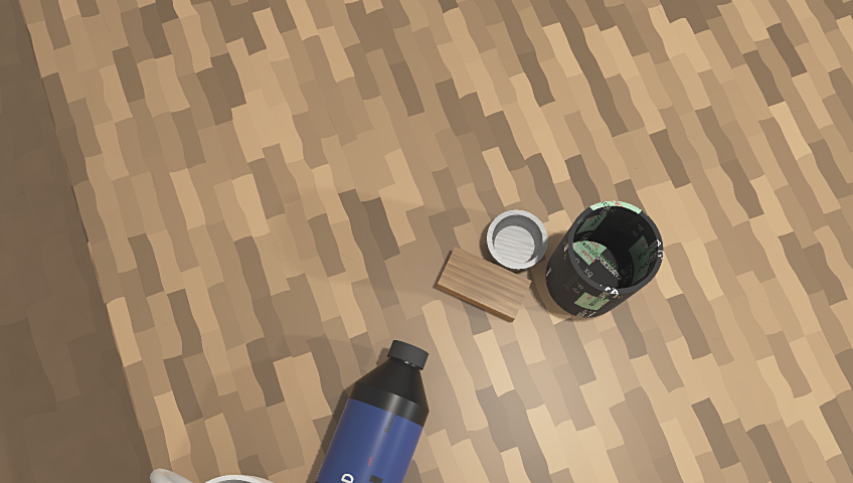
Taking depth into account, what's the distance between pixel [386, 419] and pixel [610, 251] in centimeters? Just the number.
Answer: 24.0
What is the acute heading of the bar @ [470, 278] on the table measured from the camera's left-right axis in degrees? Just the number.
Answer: 25
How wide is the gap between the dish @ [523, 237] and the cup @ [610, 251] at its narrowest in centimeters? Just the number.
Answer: 0.6
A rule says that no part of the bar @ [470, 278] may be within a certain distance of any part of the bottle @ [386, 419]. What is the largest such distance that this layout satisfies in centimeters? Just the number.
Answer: 5.8
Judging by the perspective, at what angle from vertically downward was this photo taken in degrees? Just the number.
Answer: 15
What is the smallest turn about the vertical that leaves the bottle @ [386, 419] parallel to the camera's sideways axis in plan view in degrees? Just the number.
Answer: 69
